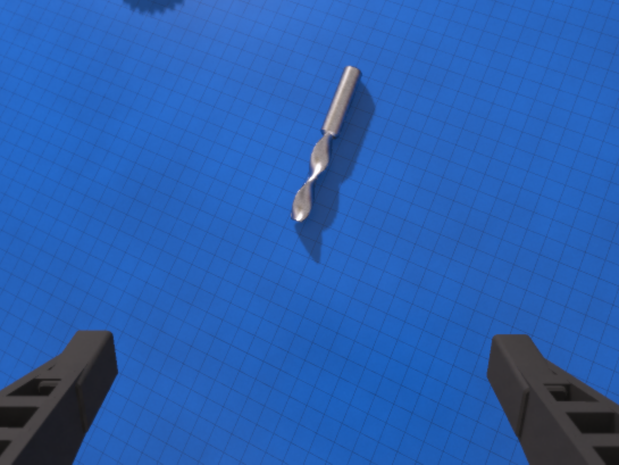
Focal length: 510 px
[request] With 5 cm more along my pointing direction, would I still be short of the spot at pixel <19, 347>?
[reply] yes
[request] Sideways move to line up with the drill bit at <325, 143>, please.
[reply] right: 0.010 m
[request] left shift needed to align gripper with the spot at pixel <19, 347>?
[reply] yes
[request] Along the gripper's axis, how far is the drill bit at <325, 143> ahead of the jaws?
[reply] 0.127 m
